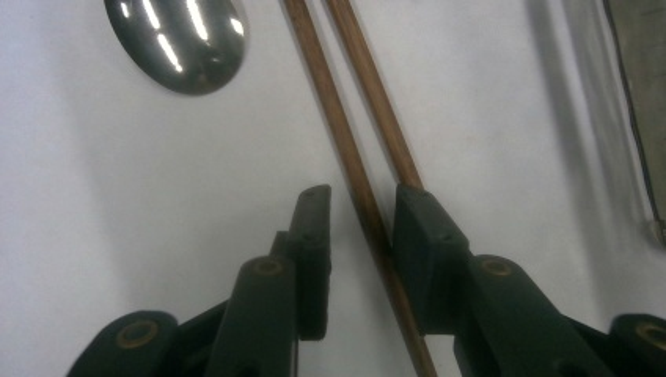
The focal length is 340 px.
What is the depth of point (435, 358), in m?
0.117
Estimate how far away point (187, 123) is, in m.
0.114
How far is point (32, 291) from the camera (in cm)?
11.6
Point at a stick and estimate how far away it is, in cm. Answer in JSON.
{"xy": [363, 200], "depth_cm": 11.3}
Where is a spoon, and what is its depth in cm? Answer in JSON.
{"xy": [181, 35], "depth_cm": 11.2}
